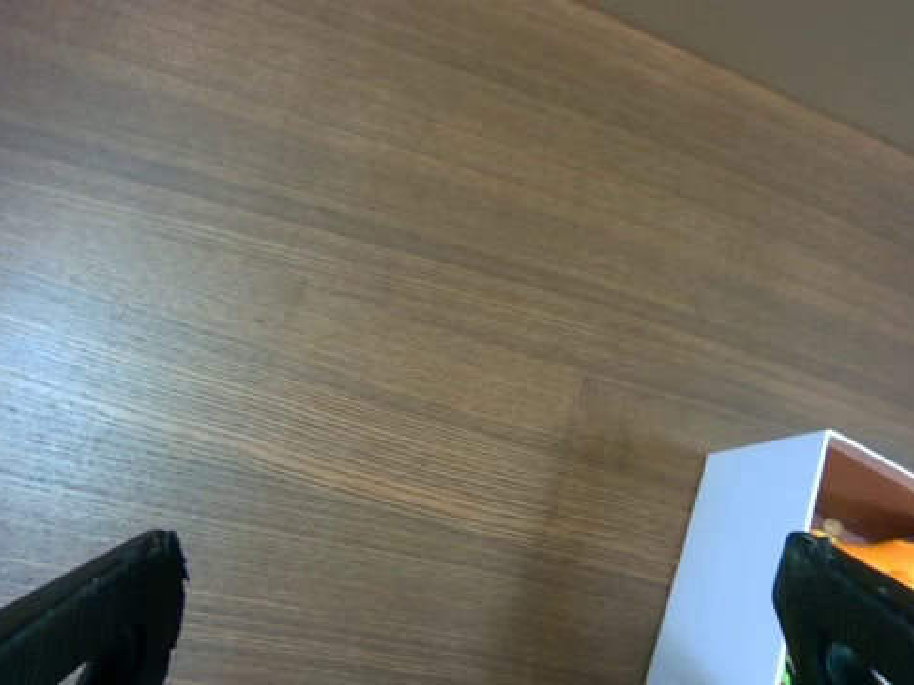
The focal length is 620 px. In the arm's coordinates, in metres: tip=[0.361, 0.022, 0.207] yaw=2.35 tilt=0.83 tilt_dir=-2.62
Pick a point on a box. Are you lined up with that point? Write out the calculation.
Box: pixel (783, 484)
Where the gripper would land if it went straight down: (354, 558)
Error right in the picture ≈ 0.192 m
Error up in the picture ≈ 0.035 m
Picture right, in the arm's axes = (cos(yaw), sin(yaw)) = (cos(2.35), sin(2.35)) = (-0.703, 0.711)
Picture up, in the arm's axes = (-sin(yaw), cos(yaw)) = (-0.711, -0.703)
Move = error right × picture right + error up × picture up = 0.192 × (-0.703, 0.711) + 0.035 × (-0.711, -0.703) = (-0.160, 0.112) m
Goal = tip + move = (0.361, 0.022) + (-0.160, 0.112) = (0.201, 0.134) m
Length of the move = √((-0.160)² + 0.112²) = 0.195 m
Lined up (within 0.02 m)? 0.195 ≥ 0.02, so no
